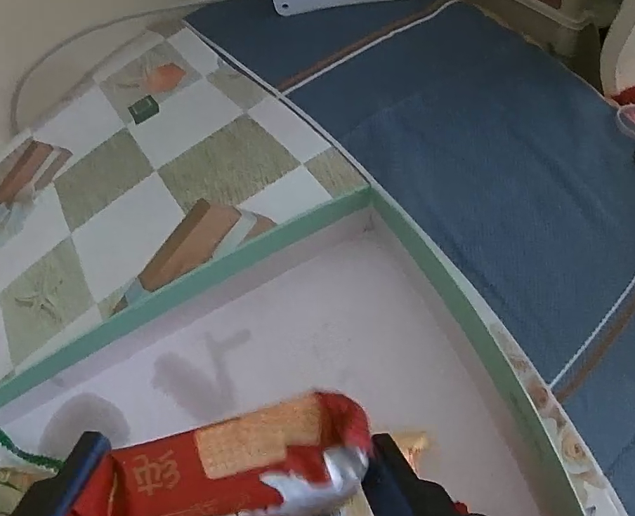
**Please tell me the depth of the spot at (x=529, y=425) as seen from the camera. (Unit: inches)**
Approx. 5 inches.

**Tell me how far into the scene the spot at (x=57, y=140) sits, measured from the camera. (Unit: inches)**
Approx. 11 inches.

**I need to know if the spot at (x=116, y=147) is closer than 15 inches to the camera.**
Yep.

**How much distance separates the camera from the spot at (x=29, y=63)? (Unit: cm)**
Approx. 28 centimetres.

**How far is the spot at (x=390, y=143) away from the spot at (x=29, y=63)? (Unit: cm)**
Approx. 29 centimetres.

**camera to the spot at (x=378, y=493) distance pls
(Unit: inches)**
Approx. 4 inches.

